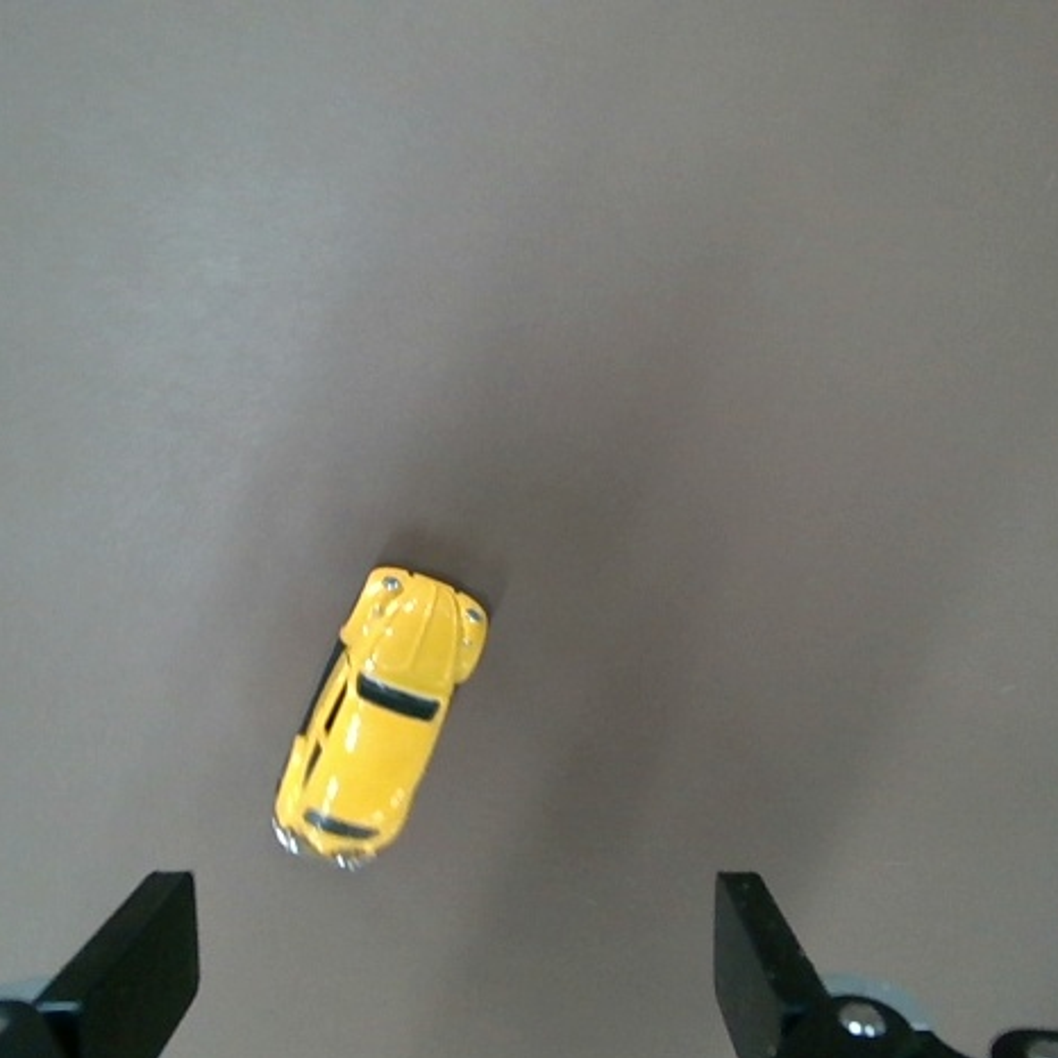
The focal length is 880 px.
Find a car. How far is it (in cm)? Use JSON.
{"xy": [378, 714], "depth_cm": 29.8}
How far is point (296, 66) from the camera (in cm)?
28.1
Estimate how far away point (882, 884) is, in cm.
38.2
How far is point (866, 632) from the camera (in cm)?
35.8
